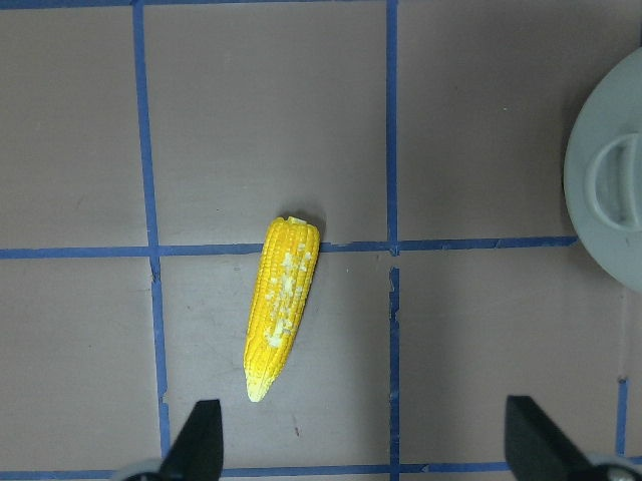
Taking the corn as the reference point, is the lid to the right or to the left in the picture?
Right
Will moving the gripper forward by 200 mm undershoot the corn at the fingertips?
Yes
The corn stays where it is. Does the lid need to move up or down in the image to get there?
Down
